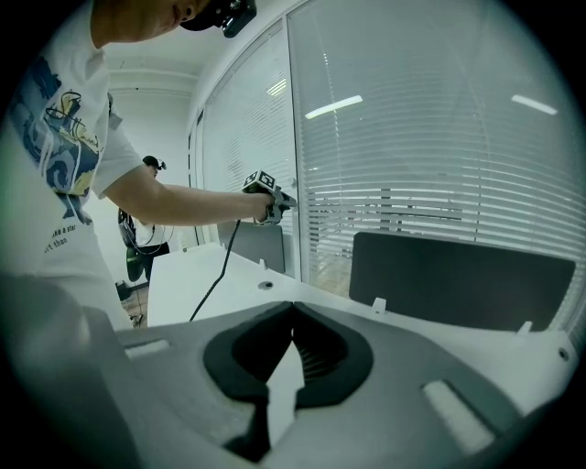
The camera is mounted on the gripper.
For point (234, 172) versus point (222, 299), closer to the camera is point (222, 299).
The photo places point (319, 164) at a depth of 44.6 cm.
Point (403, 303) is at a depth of 30.9 cm.
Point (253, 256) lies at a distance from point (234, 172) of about 52.7 cm.
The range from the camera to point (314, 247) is 52.2 cm.
